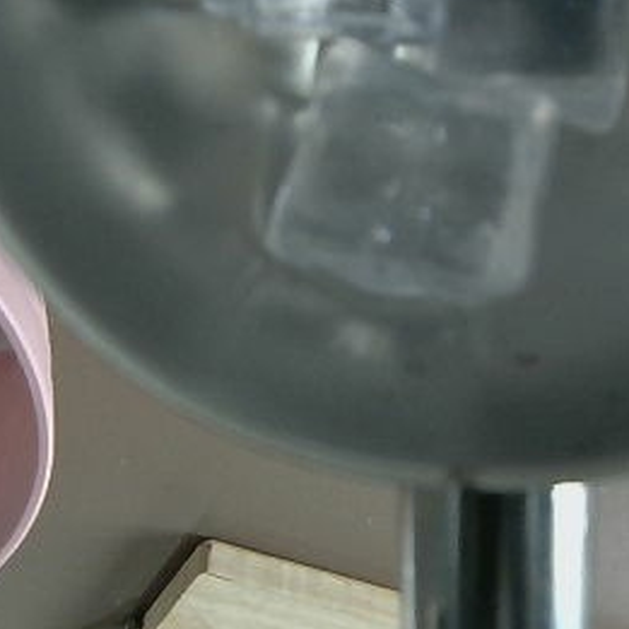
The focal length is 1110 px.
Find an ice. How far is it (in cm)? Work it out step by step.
Position in the image: (410, 186)
Edges: (298, 149), (532, 215)
Apparent size = √((532 − 298)² + (215 − 149)²) = 243 px
Actual size ≈ 2.9 cm
Distance = focal length × actual size / apparent size = 1110 × 2.9 / 243 = 13.2 cm
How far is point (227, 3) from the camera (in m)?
0.15
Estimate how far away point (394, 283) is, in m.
0.13
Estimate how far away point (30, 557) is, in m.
0.45
